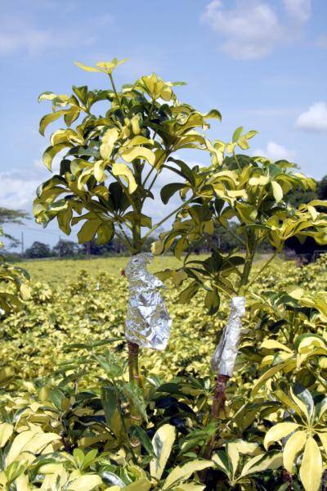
The range from the camera to the yellow-green leaf at pixel (162, 449) is 1.16 meters.
The camera is separated from the thin branch at pixel (167, 218) by 1.24 meters.
The distance of the aluminum foil wrap at pixel (145, 306) from the brown stem at pixel (217, 408) is about 0.19 meters.
The Euclidean distance from the yellow-green leaf at pixel (162, 449) to the thin branch at pixel (167, 218) measures 0.35 meters.
The estimated depth of the aluminum foil wrap at pixel (145, 306) from the camera is 1.22 meters.
The depth of the brown stem at pixel (217, 408) is 1.23 meters.
The photo places the spot at (133, 272) at a depth of 1.23 meters.
